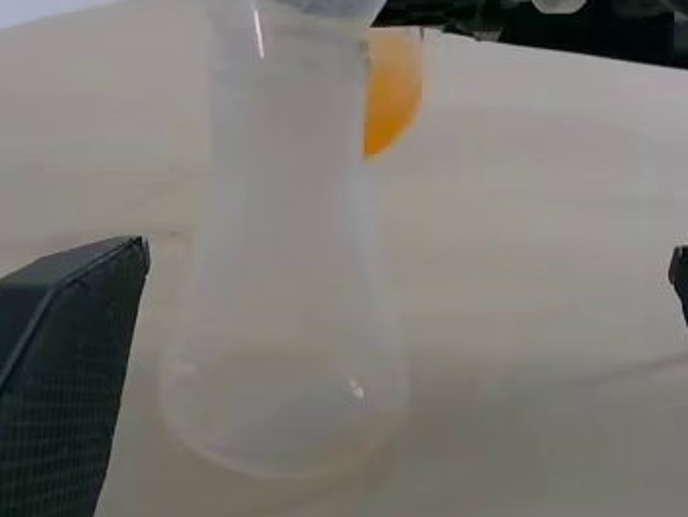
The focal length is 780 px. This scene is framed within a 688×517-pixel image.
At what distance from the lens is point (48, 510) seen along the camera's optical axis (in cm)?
7.2

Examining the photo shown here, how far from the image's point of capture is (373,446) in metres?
0.264

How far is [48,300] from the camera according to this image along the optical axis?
0.074 metres

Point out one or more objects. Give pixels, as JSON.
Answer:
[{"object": "orange liquid", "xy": [393, 89]}]

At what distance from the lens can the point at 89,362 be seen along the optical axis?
8.2 cm

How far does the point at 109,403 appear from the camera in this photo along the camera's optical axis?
89 mm

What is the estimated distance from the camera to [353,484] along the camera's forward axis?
251 millimetres

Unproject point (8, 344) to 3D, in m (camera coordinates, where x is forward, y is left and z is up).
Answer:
(0.069, 0.029, -0.007)

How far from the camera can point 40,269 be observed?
0.277 feet

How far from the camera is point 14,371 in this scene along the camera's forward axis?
2.59 inches
